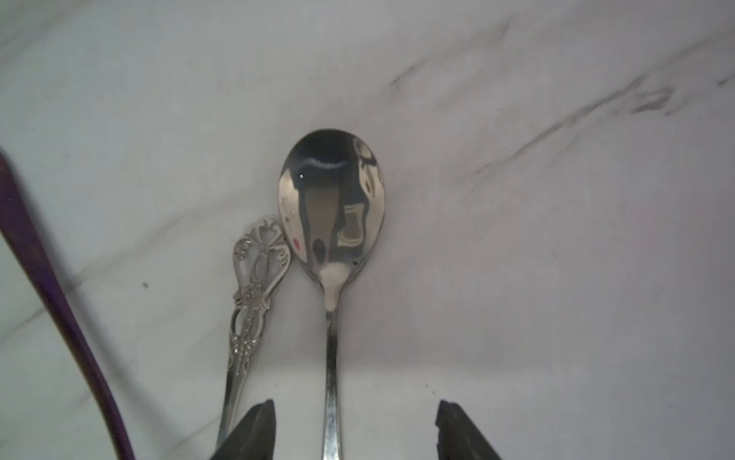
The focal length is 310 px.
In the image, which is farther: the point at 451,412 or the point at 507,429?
the point at 507,429

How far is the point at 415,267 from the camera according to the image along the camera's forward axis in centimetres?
11.4

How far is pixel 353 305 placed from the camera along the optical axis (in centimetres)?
11.3

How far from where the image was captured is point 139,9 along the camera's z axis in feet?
0.377

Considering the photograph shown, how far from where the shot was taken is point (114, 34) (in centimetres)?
11.4

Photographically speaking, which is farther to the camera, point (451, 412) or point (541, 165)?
point (541, 165)

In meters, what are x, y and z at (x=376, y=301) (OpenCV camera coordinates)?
(0.003, 0.025, 0.113)

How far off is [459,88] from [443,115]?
11 millimetres

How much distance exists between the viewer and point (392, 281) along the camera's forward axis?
0.114 meters

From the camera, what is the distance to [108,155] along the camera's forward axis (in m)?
0.112

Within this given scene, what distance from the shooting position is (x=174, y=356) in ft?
0.361

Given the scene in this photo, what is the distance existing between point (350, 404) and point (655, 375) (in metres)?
0.113

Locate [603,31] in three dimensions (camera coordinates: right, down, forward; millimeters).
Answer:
(86, -67, 120)

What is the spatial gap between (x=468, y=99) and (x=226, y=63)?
0.298 ft

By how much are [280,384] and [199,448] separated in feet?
0.125

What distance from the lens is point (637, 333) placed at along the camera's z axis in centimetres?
11.6

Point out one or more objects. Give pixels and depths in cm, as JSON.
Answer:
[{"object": "silver spoon", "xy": [331, 198], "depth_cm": 10.3}]
